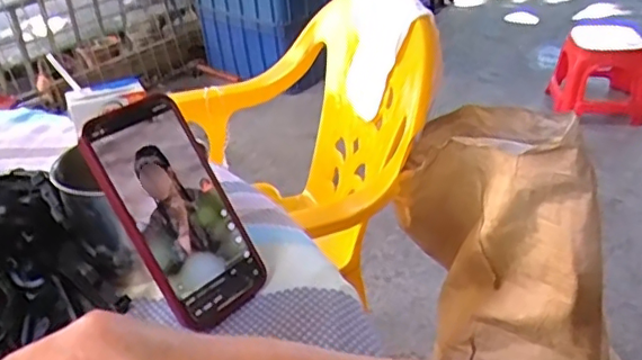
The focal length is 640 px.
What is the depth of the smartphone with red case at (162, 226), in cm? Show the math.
Endpoints: (112, 110), (228, 317)
Real span ≈ 16.5 cm
Apparent span = √((228 − 112)² + (317 − 110)²) = 237 px
Distance from the camera = focal length × real span ÷ apparent span = 640 × 16.5 ÷ 237 = 44.6 cm
